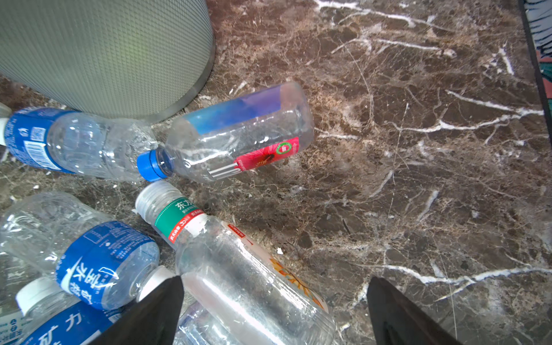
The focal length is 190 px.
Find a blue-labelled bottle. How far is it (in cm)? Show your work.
Pixel: (244, 133)
Edges: (138, 167), (310, 112)
Span in the image = sqrt((310 - 138)^2 + (167 - 112)^2) = 181 px
Real span ≈ 18.0 cm
Distance = focal length * real span / span in the image = 190 * 18.0 / 181 = 18.9 cm
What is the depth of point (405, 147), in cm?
23.7
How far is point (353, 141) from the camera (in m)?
0.241
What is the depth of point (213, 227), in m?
0.161
